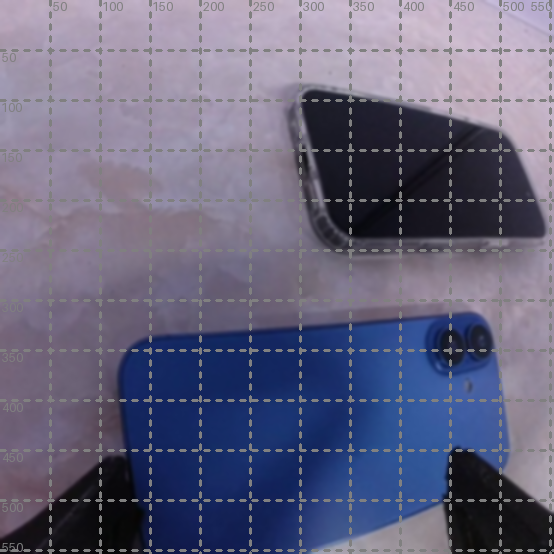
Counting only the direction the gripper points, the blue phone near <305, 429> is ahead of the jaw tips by 22 millimetres.
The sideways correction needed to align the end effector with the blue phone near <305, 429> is 6 millimetres right.
